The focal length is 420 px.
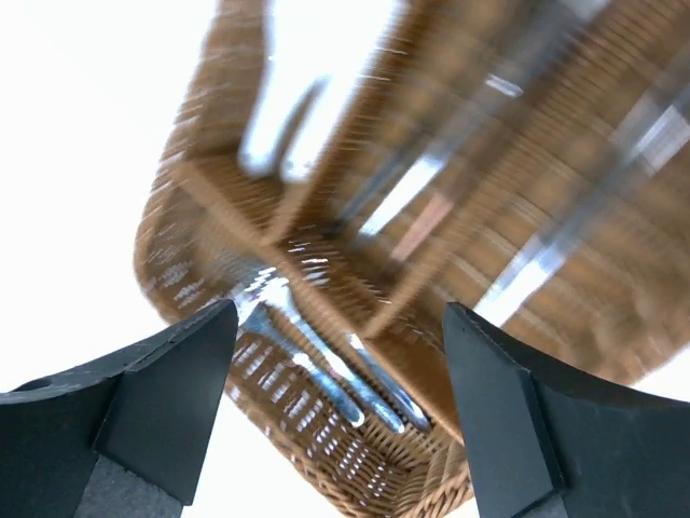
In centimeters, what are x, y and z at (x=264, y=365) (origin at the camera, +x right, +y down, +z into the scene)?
(-7.2, 8.8, 34.1)

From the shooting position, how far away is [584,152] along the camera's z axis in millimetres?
217

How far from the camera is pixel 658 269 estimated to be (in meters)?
0.214

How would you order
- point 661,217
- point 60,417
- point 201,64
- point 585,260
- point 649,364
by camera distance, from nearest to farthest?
point 60,417 → point 649,364 → point 661,217 → point 585,260 → point 201,64

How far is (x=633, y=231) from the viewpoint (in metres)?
0.216

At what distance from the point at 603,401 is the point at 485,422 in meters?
0.041

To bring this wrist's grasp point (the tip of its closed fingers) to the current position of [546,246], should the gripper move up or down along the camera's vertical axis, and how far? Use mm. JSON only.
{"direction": "up", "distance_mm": 24}

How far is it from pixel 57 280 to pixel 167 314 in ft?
0.974

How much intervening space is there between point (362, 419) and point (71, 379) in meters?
0.274

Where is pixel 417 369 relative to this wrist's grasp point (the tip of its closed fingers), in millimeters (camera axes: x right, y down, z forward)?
(44, 49, 103)

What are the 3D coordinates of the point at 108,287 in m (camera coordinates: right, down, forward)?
(-0.276, 0.036, 0.471)

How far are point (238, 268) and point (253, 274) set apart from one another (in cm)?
1.7

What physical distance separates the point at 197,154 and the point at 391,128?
0.134 metres

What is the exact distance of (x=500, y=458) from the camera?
0.291 ft

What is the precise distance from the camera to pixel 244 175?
30.6 centimetres

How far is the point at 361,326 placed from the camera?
0.821 feet

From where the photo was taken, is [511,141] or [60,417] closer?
[60,417]

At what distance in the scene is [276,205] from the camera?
30.3 cm

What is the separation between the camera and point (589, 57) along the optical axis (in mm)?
206

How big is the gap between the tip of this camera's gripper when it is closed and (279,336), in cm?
21.2

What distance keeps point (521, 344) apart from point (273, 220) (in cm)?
21.2

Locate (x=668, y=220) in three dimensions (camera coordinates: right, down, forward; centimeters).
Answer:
(15.6, -1.7, 20.7)

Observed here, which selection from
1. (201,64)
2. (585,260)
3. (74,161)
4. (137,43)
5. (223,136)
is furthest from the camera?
(74,161)

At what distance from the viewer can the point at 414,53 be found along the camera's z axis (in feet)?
0.753

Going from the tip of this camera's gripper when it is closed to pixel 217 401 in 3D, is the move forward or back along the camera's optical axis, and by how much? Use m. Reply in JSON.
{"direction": "back", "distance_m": 0.020}

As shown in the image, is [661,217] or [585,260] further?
[585,260]
